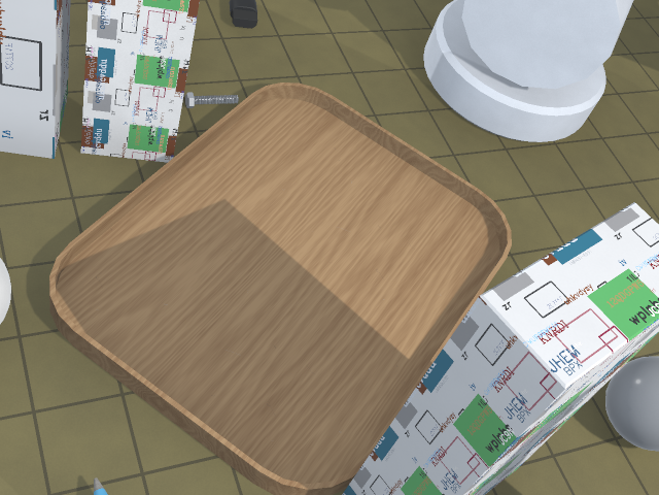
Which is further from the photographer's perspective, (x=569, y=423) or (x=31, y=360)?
(x=569, y=423)

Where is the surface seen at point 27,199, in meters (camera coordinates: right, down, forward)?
(-0.176, -0.028, 0.503)

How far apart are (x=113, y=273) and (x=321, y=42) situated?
269mm

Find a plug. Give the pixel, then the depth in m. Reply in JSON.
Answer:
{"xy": [243, 12], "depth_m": 0.640}

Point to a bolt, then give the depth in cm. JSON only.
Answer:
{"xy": [209, 99], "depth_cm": 58.3}

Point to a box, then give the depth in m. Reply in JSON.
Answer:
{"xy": [532, 358], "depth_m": 0.294}

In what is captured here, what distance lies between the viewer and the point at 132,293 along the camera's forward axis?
0.480m

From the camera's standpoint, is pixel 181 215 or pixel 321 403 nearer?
pixel 321 403

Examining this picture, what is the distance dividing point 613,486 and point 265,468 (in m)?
0.200

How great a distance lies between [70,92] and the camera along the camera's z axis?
56.3 centimetres

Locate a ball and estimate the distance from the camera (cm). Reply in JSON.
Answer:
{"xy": [655, 403], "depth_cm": 47.3}

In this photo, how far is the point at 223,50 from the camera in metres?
0.626

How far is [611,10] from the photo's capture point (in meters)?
0.555

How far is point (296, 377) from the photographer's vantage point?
0.474m

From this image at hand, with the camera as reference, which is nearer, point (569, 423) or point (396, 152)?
point (569, 423)

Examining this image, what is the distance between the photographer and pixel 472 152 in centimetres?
62.7

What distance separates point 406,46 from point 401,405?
0.324 m

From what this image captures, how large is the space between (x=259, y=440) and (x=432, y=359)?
0.109 meters

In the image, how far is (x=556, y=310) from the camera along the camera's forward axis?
30.6 centimetres

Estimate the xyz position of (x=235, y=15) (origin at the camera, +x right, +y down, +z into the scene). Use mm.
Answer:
(-69, -169, 636)

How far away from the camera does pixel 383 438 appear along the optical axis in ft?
1.271
